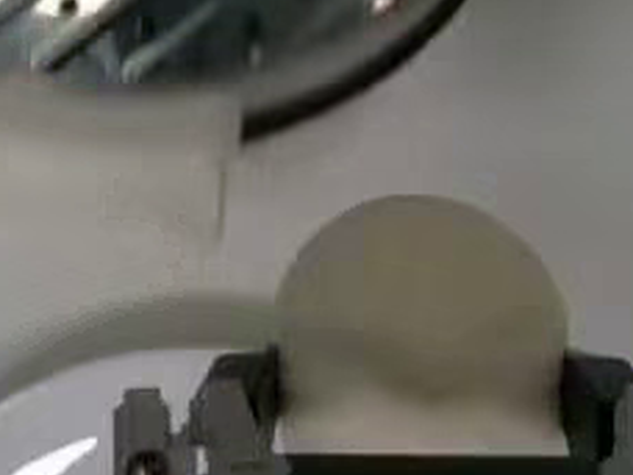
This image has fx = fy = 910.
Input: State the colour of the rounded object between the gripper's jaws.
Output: It is a dull beige.
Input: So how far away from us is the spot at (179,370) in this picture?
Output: Roughly 41.7 centimeters.
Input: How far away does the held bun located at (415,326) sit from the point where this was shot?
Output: That's 22.1 centimeters.
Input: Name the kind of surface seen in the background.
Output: A plain, pale grey-white surface
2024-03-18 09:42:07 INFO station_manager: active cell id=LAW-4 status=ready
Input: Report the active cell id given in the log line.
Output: The active cell id is LAW-4.
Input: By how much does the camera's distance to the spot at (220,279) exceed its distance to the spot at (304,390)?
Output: The spot at (220,279) is farther by 22.6 centimeters.
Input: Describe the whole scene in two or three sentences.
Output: A dark gripper at the bottom of the view holds a smooth, rounded object between its jaws. Behind it is a pale surface with a curved white shape at the lower left. At the upper left, part of a round, dark-rimmed item with a shiny interior is visible.
